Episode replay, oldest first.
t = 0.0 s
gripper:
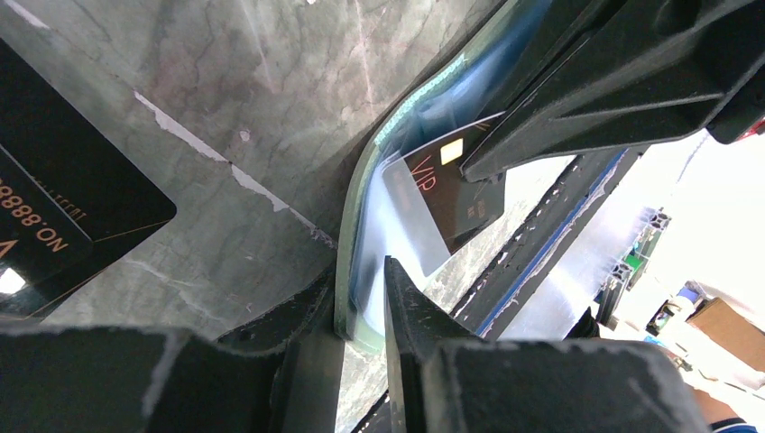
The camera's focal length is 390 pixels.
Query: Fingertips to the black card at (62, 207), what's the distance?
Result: 10 centimeters from the fingertips.
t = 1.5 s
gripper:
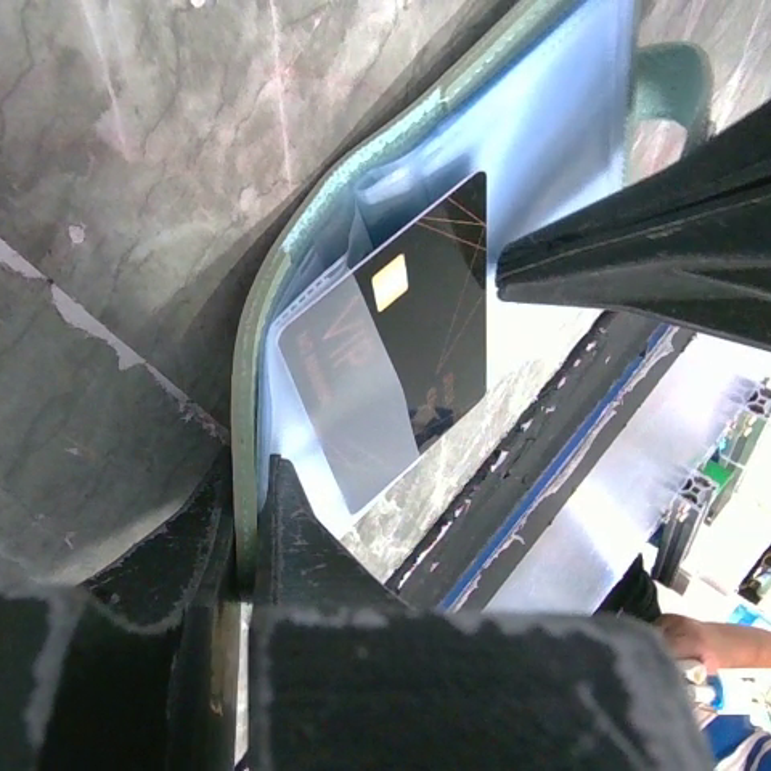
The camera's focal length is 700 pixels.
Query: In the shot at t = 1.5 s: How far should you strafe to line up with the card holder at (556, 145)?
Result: 7 centimeters right, approximately.
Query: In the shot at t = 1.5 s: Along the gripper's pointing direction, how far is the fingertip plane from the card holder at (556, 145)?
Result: About 6 centimeters.
